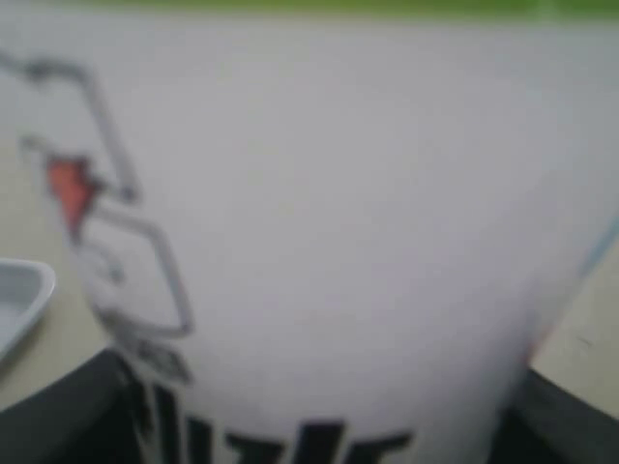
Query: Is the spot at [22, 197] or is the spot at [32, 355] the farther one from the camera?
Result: spot at [22, 197]
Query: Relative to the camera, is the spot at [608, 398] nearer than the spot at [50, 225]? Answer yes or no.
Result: yes
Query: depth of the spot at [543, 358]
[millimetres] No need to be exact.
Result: 164
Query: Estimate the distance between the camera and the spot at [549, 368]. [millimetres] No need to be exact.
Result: 161
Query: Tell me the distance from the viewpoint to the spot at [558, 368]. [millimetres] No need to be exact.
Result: 160
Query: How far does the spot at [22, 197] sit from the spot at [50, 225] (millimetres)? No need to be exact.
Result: 57
